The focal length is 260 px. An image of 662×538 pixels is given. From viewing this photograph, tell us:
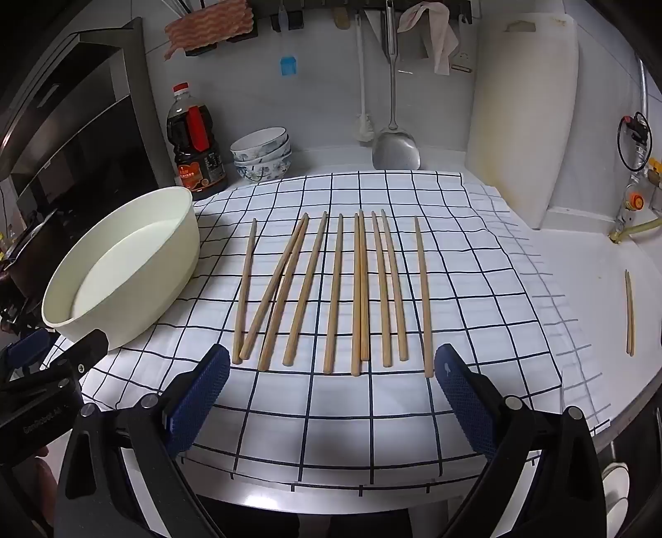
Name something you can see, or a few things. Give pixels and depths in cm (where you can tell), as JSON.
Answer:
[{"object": "metal spatula", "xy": [395, 145], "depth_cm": 41.6}, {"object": "white checked cloth", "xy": [352, 414], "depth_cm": 16.9}, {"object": "white cutting board", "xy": [526, 116]}]

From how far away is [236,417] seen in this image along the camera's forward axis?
168mm

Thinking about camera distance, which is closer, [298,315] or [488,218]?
[298,315]

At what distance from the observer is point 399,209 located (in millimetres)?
366

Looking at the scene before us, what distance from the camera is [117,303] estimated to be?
7.00 inches

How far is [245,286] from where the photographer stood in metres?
0.271

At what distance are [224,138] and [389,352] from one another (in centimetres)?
55.7

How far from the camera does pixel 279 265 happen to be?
0.951 feet

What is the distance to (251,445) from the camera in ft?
0.495

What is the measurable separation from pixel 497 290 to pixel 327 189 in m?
0.304

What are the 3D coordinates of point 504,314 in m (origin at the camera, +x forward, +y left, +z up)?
(0.217, -0.177, -0.033)

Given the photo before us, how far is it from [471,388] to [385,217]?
304 millimetres

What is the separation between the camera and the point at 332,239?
12.71 inches

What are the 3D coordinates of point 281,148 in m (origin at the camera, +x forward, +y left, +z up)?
(0.417, 0.094, 0.246)

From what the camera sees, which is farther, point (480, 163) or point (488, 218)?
point (480, 163)

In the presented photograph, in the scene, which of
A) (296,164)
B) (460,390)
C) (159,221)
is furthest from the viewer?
(296,164)

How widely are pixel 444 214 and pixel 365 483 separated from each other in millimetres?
355

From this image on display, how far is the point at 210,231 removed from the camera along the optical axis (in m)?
0.368
